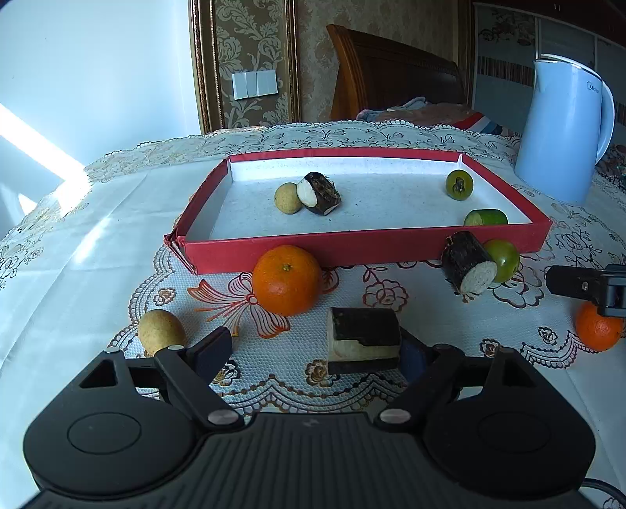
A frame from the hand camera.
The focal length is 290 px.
the red tray at column 364, row 251 depth estimate (inches)	8.1
farther target (the spot at pixel column 316, row 320, the spot at pixel column 429, row 394)	spot at pixel column 316, row 320
depth to the spot at pixel column 490, row 46 (inches)	89.5
